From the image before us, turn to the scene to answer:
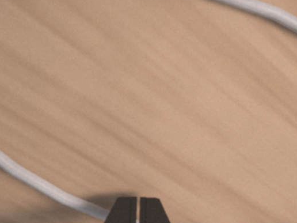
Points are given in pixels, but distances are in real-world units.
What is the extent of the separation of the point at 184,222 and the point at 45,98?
81mm

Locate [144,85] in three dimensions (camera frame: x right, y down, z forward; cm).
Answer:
(-0.2, -1.0, 11.6)

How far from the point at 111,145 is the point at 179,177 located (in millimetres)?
32

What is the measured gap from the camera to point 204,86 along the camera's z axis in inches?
4.71

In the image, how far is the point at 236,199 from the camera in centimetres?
14.2

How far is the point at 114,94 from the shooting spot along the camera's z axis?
11.5 cm

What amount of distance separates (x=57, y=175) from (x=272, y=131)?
8.9 centimetres

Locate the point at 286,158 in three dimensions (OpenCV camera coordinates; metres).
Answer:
(0.060, 0.020, 0.138)

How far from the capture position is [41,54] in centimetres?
10.6

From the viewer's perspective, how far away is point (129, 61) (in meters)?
0.112

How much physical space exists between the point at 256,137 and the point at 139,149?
0.049 metres

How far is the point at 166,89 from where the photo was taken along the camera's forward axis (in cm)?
11.8

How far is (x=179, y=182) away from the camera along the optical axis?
0.439 feet

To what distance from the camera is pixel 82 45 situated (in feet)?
0.351

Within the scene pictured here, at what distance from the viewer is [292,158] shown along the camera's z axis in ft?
0.454

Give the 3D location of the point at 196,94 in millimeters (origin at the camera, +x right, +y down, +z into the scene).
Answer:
(19, -6, 120)
